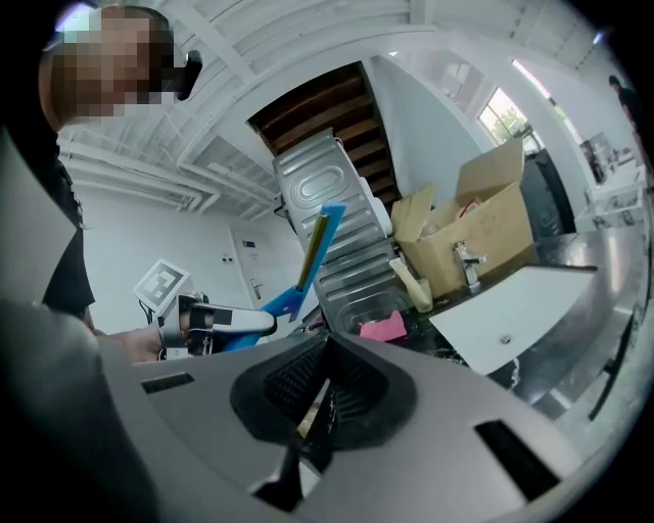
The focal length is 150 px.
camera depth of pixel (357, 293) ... 837 mm
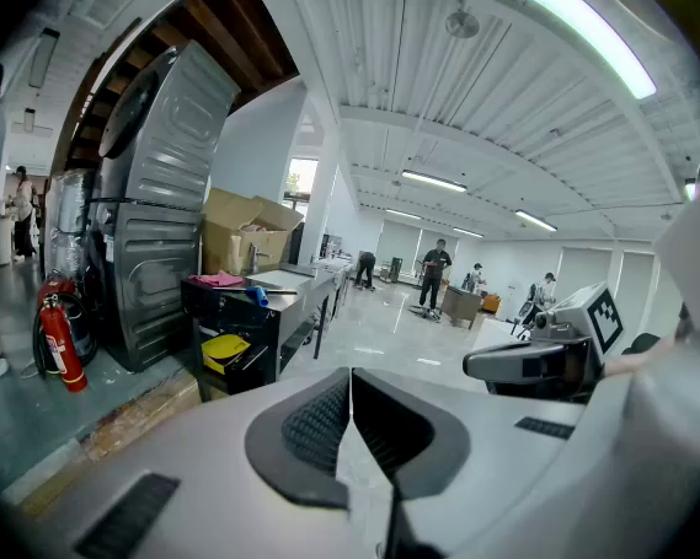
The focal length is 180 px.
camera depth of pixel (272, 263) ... 1400 mm
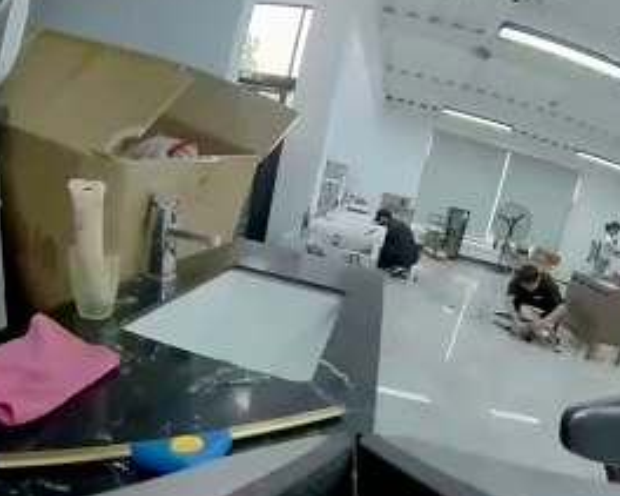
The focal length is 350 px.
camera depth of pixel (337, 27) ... 1853 mm
